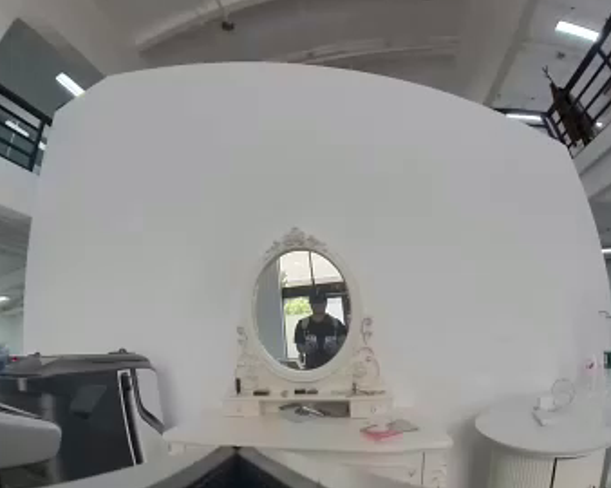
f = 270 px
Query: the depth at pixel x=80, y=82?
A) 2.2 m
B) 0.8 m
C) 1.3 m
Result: A
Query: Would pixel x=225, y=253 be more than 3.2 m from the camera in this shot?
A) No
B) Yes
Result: A
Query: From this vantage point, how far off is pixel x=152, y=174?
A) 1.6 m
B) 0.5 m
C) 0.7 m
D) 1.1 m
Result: A
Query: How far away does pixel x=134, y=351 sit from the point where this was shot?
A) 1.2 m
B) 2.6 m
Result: A
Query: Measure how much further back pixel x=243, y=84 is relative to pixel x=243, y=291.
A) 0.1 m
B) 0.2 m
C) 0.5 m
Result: C
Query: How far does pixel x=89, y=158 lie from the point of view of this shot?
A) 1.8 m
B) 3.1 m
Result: A
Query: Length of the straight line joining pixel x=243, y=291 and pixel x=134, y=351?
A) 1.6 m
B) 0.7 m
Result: B
